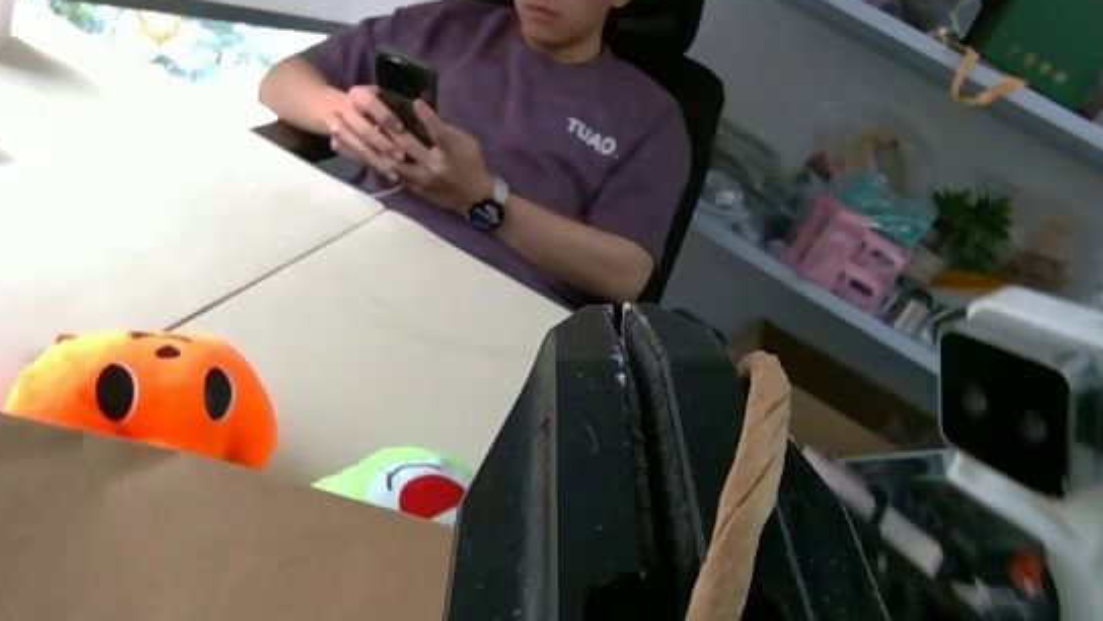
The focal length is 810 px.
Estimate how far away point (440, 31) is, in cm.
117.3
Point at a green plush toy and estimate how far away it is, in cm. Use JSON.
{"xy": [412, 481], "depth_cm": 30.0}
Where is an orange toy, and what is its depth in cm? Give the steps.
Pixel: (183, 390)
Endpoints: (36, 359), (272, 410)
Size in the image = sqrt((272 - 36)**2 + (410 - 359)**2) = 241 px
Real size ~ 8.7 cm
Distance from the camera = focal length * real size / size in the image = 810 * 8.7 / 241 = 29.2 cm
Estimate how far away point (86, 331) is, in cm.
36.3
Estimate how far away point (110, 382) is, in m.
0.290
